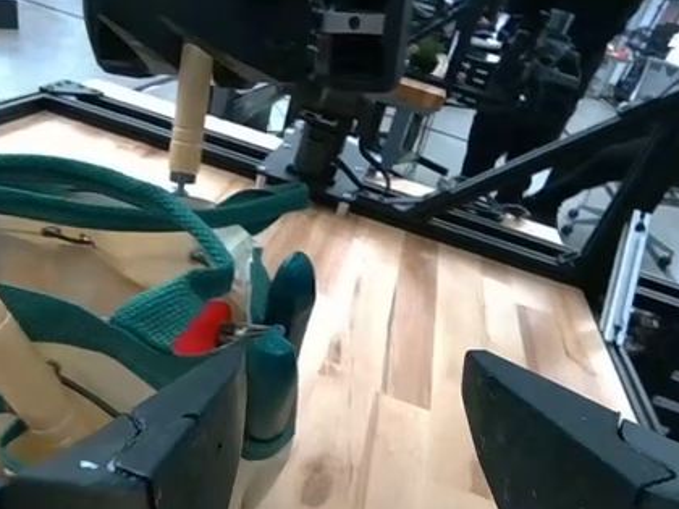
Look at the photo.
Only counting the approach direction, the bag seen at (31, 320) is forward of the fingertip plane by 4.7 cm.
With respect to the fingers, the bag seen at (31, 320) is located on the left.
